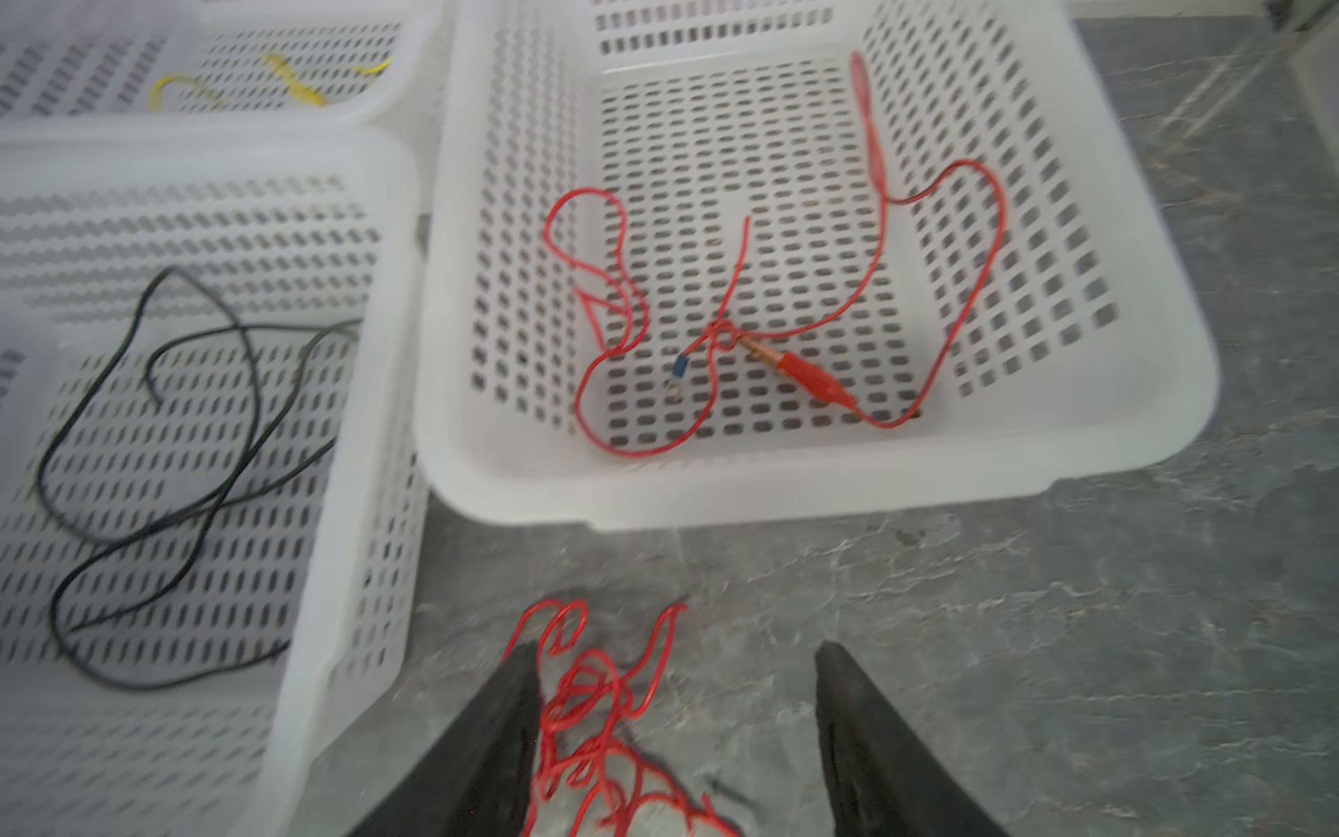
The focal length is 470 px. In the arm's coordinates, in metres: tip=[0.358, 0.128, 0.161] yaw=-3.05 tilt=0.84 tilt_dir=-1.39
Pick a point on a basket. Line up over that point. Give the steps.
Basket: pixel (286, 219)
Where the gripper would land: (701, 625)
Gap right in the picture ~ -0.204 m
Gap up in the picture ~ 0.182 m
Picture right, in the arm's axes = (cos(yaw), sin(yaw)) = (cos(-3.05), sin(-3.05)) = (-0.996, -0.091)
Picture up, in the arm's axes = (-sin(yaw), cos(yaw)) = (0.091, -0.996)
Move = gap right * picture right + gap up * picture up = -0.204 * (-0.996, -0.091) + 0.182 * (0.091, -0.996) = (0.220, -0.163) m
Goal = tip + move = (0.358, 0.128) + (0.220, -0.163) = (0.578, -0.035) m
Length of the move = sqrt(0.220**2 + (-0.163)**2) = 0.274 m
Already lined up (within 0.02 m)? 0.274 >= 0.02, so no
